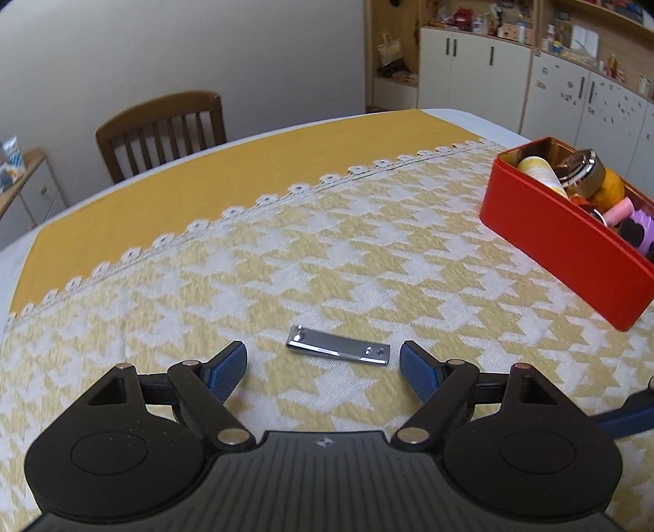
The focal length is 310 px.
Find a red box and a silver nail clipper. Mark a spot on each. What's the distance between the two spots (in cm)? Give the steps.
Red box: pixel (564, 241), depth ≈ 17.8 cm
Silver nail clipper: pixel (337, 343), depth ≈ 16.5 cm
Offset across the image ≈ 18.5 cm
Depth offset = 17.8 − 16.5 = 1.3 cm
Total distance = √(offset across the image² + depth offset²) = √(18.5² + 1.3²) = 18.5 cm
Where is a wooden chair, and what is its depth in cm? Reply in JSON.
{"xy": [161, 111], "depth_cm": 73.5}
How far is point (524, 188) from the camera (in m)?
0.192
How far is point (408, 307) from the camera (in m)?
0.186
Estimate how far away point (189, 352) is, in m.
0.169
